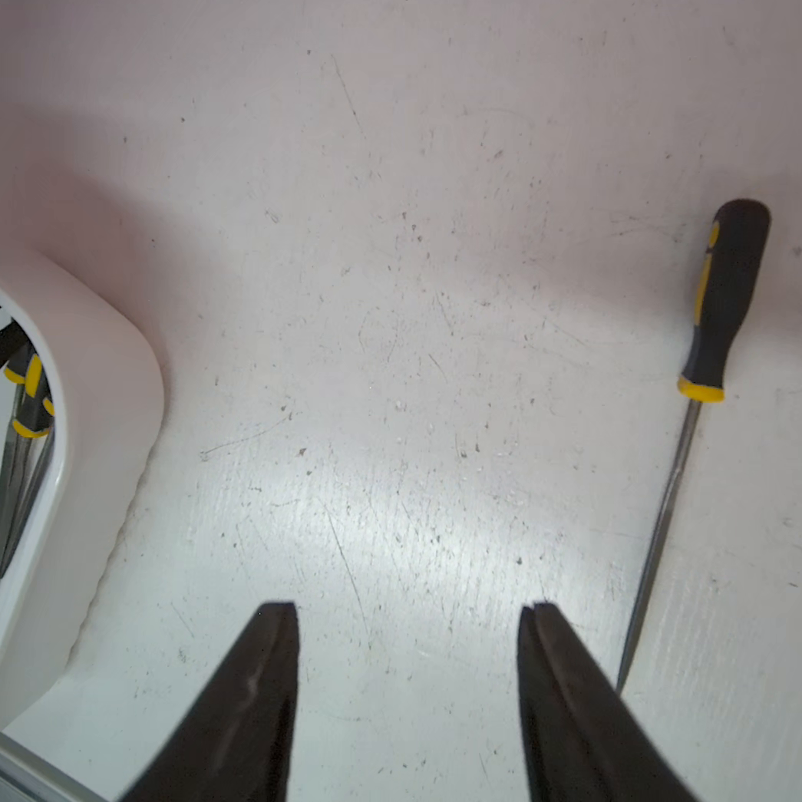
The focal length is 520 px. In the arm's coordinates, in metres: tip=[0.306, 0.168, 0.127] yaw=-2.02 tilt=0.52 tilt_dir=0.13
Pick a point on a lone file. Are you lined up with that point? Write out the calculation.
Lone file: at (724, 296)
Spot straight below the gripper: (508, 466)
Gap right in the picture ~ 0.071 m
Gap up in the picture ~ 0.062 m
Picture right, in the arm's axes = (cos(yaw), sin(yaw)) = (cos(-2.02), sin(-2.02)) = (-0.434, -0.901)
Picture up, in the arm's axes = (-sin(yaw), cos(yaw)) = (0.901, -0.434)
Move = gap right * picture right + gap up * picture up = 0.071 * (-0.434, -0.901) + 0.062 * (0.901, -0.434) = (0.025, -0.091) m
New position = tip + move = (0.306, 0.168) + (0.025, -0.091) = (0.331, 0.077) m
Length of the move = sqrt(0.025**2 + (-0.091)**2) = 0.094 m
Lined up (within 0.02 m)? 0.094 >= 0.02, so no
